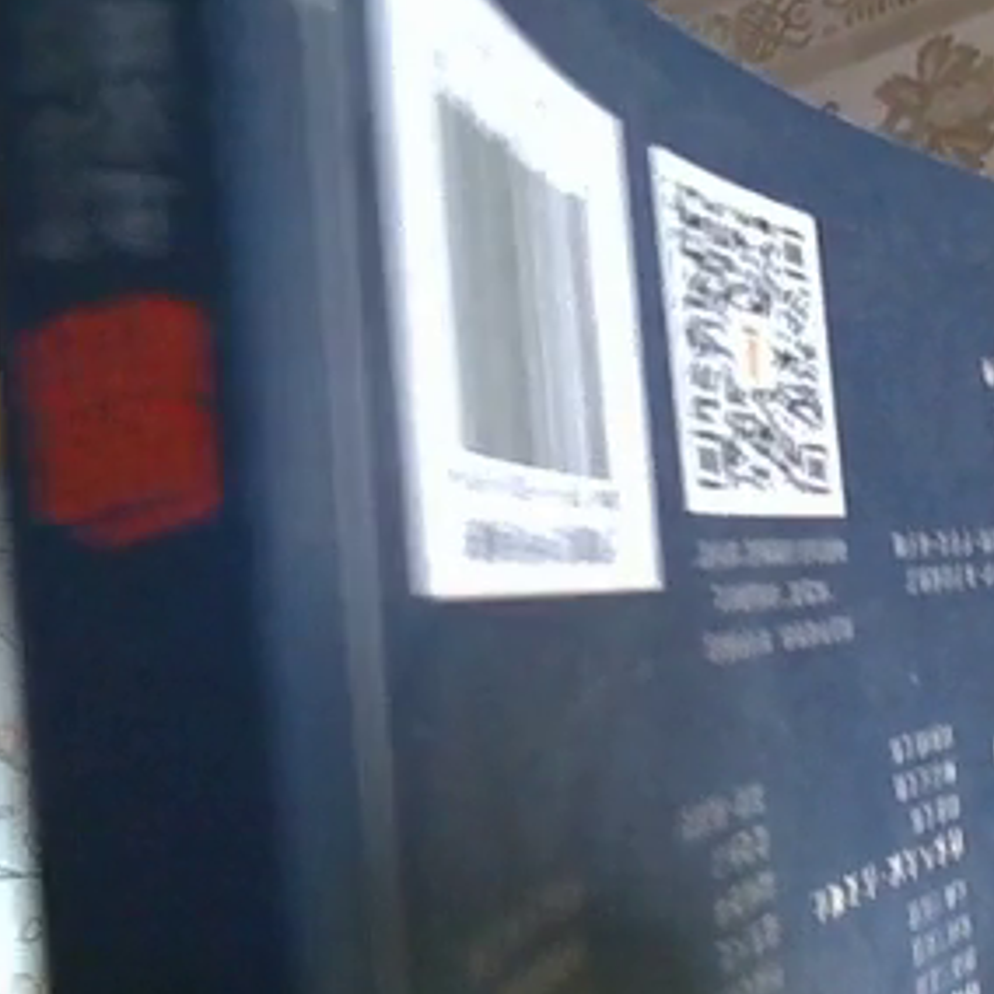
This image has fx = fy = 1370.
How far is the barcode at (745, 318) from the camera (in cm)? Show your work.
Real span: about 2.1 cm
Edge pixels: (733, 183), (765, 517)
Span in the image = sqrt((765 - 733)^2 + (517 - 183)^2) = 336 px
Depth = focal length * real span / span in the image = 1370 * 2.1 / 336 = 8.6 cm
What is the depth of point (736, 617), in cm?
8.3
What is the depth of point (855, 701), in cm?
9.8
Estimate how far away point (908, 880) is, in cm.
10.3
